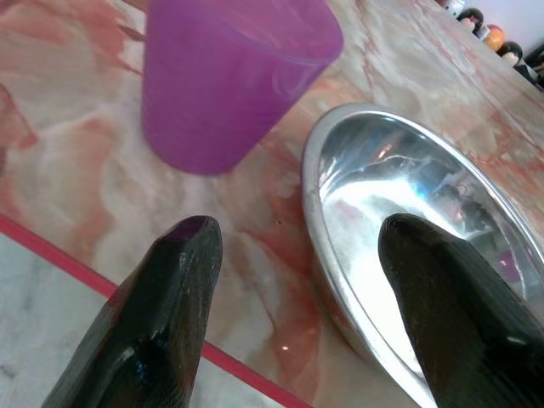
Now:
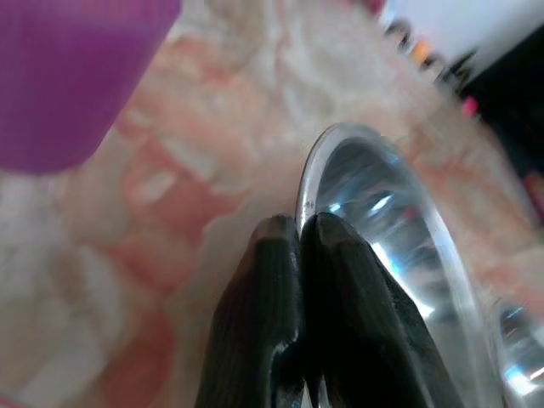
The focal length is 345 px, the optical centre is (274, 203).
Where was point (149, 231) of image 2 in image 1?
[287, 223]
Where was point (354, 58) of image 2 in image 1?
[434, 55]
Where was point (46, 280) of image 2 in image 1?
[224, 259]
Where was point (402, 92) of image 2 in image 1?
[484, 86]
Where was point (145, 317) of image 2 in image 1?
[294, 293]
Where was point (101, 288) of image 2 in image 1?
[261, 267]
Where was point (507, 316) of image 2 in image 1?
out of view
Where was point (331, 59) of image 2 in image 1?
[413, 59]
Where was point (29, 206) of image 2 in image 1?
[204, 201]
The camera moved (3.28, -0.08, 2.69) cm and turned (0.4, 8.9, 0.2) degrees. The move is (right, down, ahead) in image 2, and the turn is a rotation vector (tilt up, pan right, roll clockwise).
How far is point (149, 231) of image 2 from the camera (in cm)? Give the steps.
In image 1: (287, 223)
Lens distortion: small
With the camera's turn undone = (287, 223) rotated by (-0.4, -8.9, -0.2) degrees = (233, 226)
Shift in x = 233 − 149 = 84 px
Pixels from centre = 233 − 274 = -41 px
Depth = (focal length × move right − pixels from centre × move ahead) / shift = (345 × 3.28 − (-41) × 2.69) / 84 = (1131.6 − (-110.29)) / 84 = 1241.89 / 84 = 14.8 cm
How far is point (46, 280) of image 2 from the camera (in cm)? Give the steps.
In image 1: (224, 259)
Lens distortion: small
With the camera's turn undone = (224, 259) rotated by (-0.4, -8.9, -0.2) degrees = (168, 264)
Shift in x = 168 − 46 = 122 px
Pixels from centre = 168 − 274 = -106 px
Depth = (focal length × move right − pixels from centre × move ahead) / shift = (345 × 3.28 − (-106) × 2.69) / 122 = (1131.6 − (-285.14)) / 122 = 1416.74 / 122 = 11.6 cm
